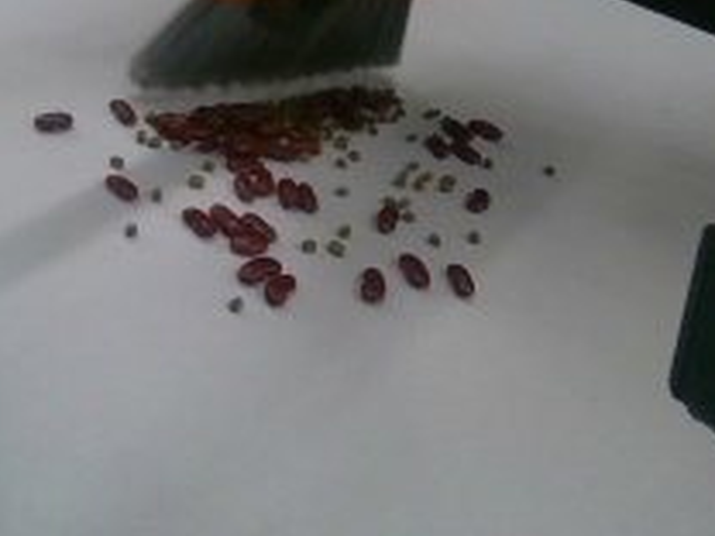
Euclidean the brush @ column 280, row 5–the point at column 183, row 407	0.158 m
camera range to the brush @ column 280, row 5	0.279 m
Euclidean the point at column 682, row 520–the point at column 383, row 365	0.093 m
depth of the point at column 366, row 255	0.281 m
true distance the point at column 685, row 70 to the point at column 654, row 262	0.234 m
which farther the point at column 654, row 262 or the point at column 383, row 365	the point at column 654, row 262
